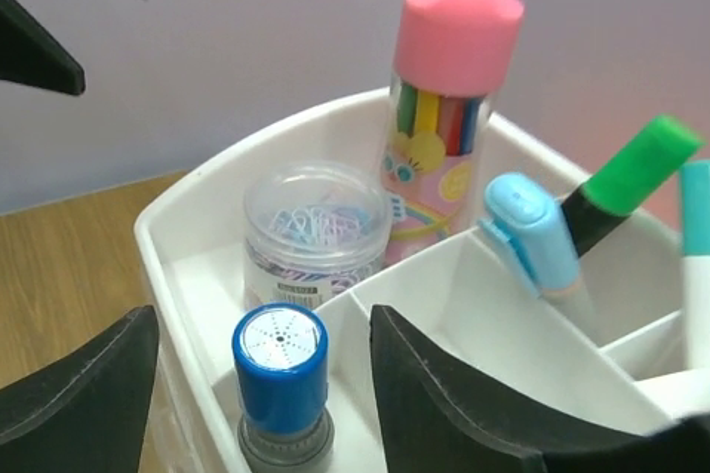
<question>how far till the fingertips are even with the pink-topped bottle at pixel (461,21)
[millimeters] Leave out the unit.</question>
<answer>100</answer>
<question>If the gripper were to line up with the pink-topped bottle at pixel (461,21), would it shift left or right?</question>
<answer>right</answer>
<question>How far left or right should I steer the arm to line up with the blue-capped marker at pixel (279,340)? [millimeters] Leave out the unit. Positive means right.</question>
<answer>4</answer>
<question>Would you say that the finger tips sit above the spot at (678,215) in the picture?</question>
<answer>no</answer>
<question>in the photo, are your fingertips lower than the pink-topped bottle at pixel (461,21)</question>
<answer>yes</answer>
